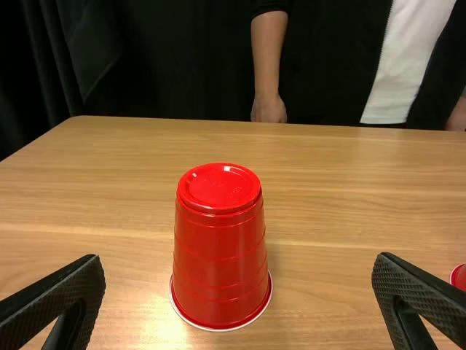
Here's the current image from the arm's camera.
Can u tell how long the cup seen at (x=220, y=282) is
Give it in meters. 0.135 m or so.
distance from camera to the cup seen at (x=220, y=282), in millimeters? Its depth is about 205 mm.
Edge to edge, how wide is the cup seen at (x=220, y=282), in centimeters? I'd put it at 6.8 cm.
